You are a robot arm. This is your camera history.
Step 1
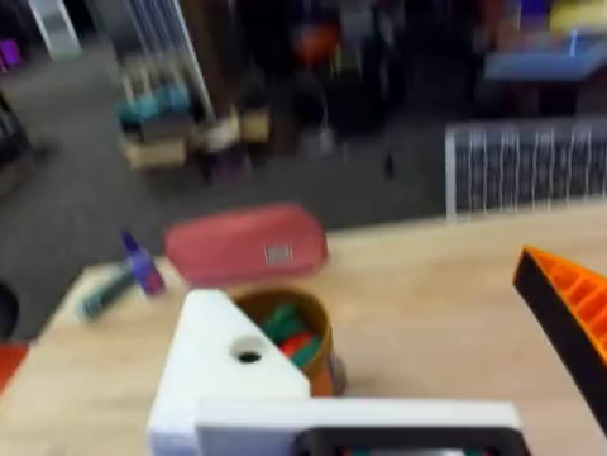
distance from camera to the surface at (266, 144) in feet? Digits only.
10.5
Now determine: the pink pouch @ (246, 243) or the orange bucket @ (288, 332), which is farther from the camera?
pink pouch
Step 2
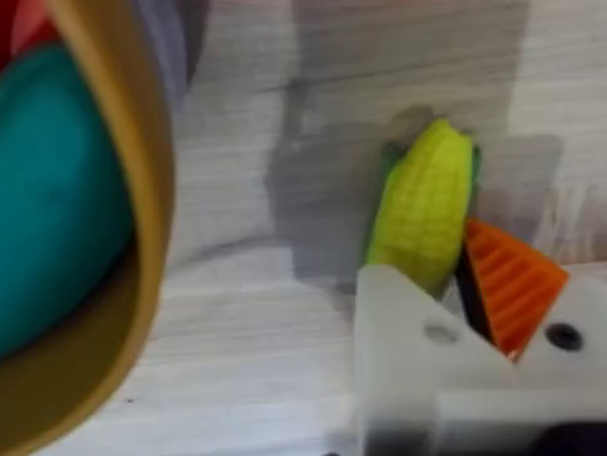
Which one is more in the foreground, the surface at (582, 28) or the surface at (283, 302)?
surface at (582, 28)
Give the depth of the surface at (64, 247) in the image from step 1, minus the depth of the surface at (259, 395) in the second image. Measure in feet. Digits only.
8.1
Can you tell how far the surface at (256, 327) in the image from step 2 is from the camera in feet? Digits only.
0.7
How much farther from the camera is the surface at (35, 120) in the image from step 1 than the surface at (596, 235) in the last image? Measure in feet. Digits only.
15.7
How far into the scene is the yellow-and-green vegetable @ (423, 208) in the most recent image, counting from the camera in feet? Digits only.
0.6
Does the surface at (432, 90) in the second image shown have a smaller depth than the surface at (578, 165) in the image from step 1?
yes
